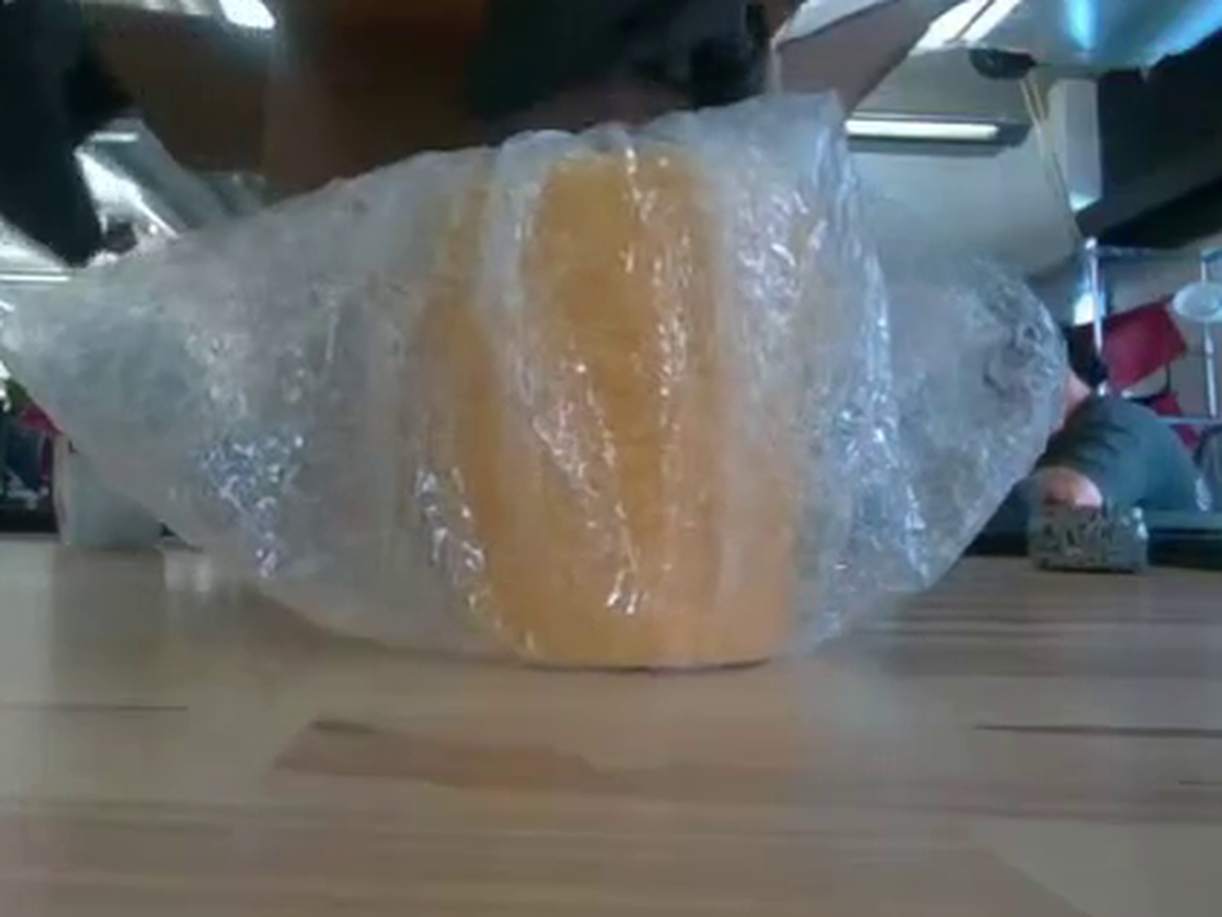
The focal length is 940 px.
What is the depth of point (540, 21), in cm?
21.6
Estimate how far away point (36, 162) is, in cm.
21.3
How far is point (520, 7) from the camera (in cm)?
21.8
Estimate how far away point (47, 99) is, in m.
0.228
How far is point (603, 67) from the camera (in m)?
0.232
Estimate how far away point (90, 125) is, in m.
0.311
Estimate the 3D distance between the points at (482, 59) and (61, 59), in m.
0.115
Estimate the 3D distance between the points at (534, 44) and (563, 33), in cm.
0.7
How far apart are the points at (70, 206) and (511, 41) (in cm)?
10.8
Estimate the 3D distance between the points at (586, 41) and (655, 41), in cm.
2.5
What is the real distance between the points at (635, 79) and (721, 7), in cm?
8.3
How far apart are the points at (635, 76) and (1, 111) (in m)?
0.197
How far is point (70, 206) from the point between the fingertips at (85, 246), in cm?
1.0
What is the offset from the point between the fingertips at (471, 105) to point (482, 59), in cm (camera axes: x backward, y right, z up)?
0.5, 0.3, 0.9
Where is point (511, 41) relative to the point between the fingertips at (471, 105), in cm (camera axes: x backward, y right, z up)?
0.7, 1.0, 1.2
